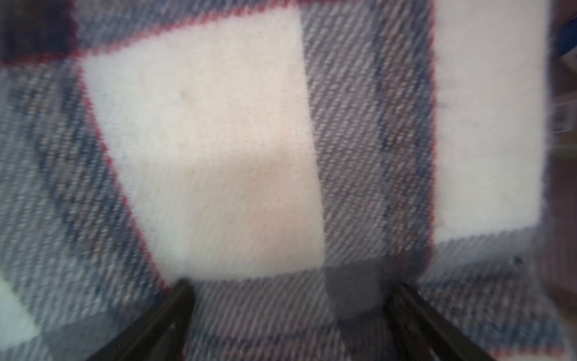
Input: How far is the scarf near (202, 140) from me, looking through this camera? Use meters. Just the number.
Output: 0.076
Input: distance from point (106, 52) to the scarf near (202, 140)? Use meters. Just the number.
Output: 0.041
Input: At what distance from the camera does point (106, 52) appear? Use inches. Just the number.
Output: 2.7
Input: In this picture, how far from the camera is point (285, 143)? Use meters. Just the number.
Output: 0.077
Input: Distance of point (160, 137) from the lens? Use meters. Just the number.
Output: 0.076
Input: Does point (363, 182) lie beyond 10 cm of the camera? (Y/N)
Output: N
